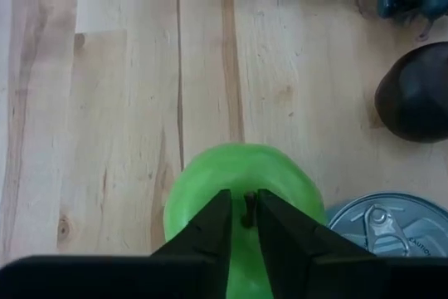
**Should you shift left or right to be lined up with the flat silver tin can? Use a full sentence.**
Compared with the jaws, the flat silver tin can is off to the right.

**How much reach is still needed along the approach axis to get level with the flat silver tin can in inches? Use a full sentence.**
The forward distance from the fingertips along the gripper's axis to the flat silver tin can is 0.8 inches.

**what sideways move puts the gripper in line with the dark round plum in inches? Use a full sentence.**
Lining my fingers up with the dark round plum takes a sideways move of 4.0 inches right.

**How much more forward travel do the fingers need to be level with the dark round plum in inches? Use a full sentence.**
To be level with the dark round plum, the gripper must still advance 1.9 inches.

